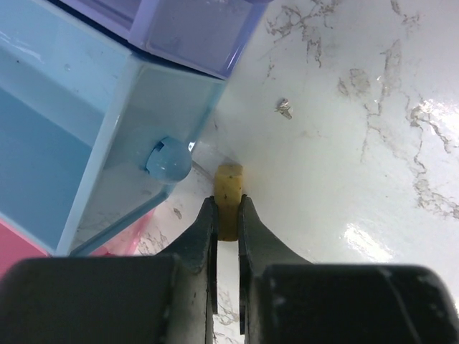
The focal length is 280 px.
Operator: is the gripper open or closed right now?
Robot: The gripper looks closed, with its two dark fingers almost touching around a small yellowish item.
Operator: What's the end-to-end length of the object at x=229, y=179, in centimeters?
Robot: 4.0 cm
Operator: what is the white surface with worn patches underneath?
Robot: The plastic drawers and the gripper's small yellowish item are over the worn white surface, with the drawers resting on it.
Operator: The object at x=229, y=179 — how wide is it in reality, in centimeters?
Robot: 1.2 cm
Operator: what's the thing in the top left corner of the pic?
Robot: It's a light blue plastic drawer or bin with a round knob on its front.
